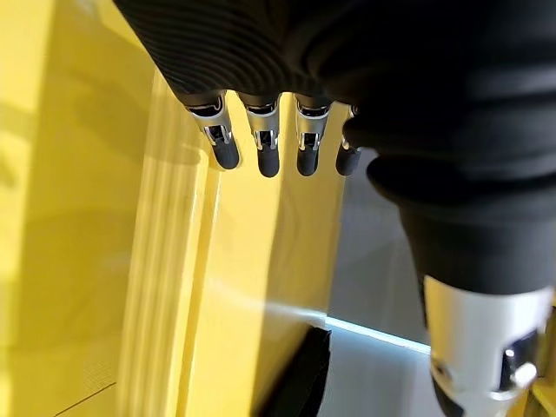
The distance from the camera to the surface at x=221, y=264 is 6.5 inches.
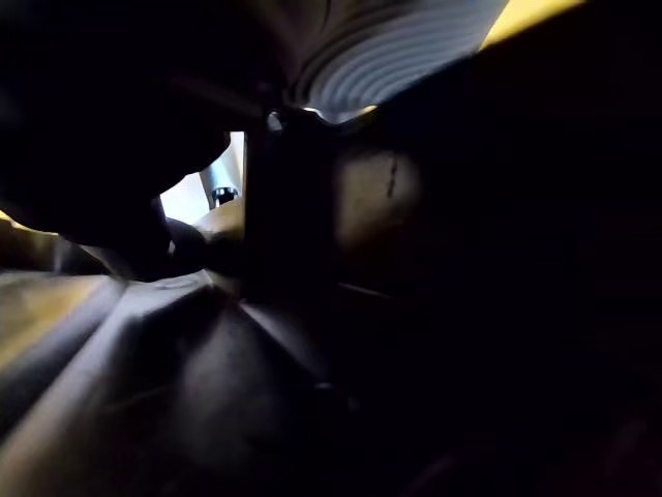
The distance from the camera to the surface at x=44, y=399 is 3.0 inches.
